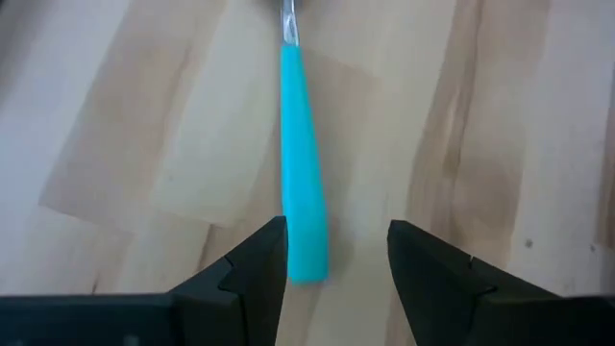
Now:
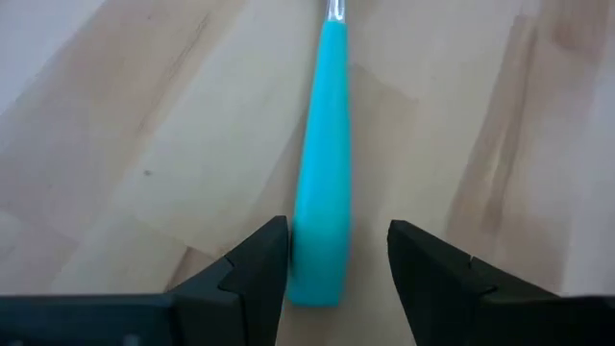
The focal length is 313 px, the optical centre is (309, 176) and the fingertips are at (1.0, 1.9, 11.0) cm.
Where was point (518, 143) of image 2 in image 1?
[471, 98]
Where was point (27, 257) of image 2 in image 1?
[100, 247]
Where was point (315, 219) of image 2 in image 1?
[299, 210]
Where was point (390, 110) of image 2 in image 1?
[353, 87]
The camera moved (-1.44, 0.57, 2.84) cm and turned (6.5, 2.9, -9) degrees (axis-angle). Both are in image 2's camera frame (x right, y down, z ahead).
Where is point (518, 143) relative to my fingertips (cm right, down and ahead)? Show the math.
Match in image 1: (471, 98)
Lens distortion: small
With the camera's turn undone = (471, 98) rotated by (-6.5, -2.9, 9) degrees = (456, 160)
Disparity in x = 456 - 518 = -62 px
Pixels from centre = 456 - 309 = 147 px
Depth = (focal length * move right - pixels from centre * move ahead) / disparity = (313 * (-1.44) - 147 * 2.84) / (-62) = (-450.72 - 417.48) / (-62) = -868.2 / (-62) = 14.0 cm
Right of the camera ~ 9.5 cm
Down from the camera ~ -1.5 cm
Offset = (right, down, depth) - fingertips = (9.5, -1.5, 14.0) - (1.0, 1.9, 11.0) = (8.5, -3.4, 3.0) cm
Would the fingertips close on that exact spot? no
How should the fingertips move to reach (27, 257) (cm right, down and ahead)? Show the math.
Match in image 1: (100, 247)
Lens distortion: small
With the camera's turn undone = (100, 247) rotated by (-6.5, -2.9, 9) degrees = (58, 251)
Disparity in x = 58 - 27 = 31 px
Pixels from centre = 58 - 309 = -251 px
Depth = (focal length * move right - pixels from centre * move ahead) / disparity = (313 * (-1.44) - (-251) * 2.84) / 31 = (-450.72 - (-712.84)) / 31 = 262.12 / 31 = 8.5 cm
Right of the camera = (x - centre x) * depth / focal length = (27 - 309) * 8.5 / 313 = -7.7 cm
Down from the camera = (y - centre y) * depth / focal length = (257 - 176) * 8.5 / 313 = 2.2 cm
Offset = (right, down, depth) - fingertips = (-7.7, 2.2, 8.5) - (1.0, 1.9, 11.0) = (-8.7, 0.3, -2.5) cm
Would the fingertips close on that exact spot? no
